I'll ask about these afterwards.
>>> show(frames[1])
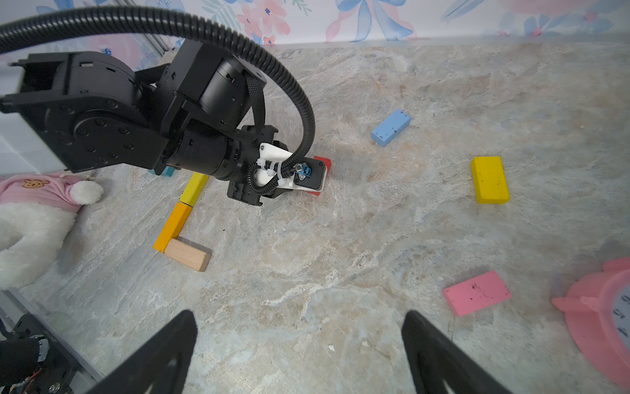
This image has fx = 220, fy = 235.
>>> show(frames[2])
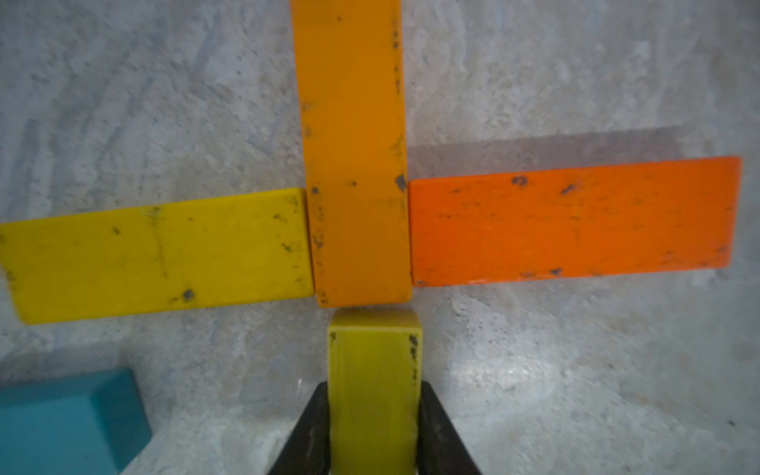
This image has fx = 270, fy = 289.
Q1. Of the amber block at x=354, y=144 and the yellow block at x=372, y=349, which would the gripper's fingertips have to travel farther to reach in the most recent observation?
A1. amber block

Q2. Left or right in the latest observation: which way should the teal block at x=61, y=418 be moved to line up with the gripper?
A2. right

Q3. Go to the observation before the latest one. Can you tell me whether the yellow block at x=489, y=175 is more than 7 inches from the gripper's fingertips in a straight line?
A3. yes

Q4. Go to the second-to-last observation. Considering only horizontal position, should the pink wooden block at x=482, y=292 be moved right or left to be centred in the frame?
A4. left

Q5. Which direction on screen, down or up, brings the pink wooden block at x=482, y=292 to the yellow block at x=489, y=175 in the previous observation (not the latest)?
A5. up

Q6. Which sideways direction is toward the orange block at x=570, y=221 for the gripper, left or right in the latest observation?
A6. right

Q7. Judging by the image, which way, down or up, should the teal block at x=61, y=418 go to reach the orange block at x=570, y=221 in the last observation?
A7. up

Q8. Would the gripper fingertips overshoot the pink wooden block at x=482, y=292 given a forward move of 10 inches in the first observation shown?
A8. yes

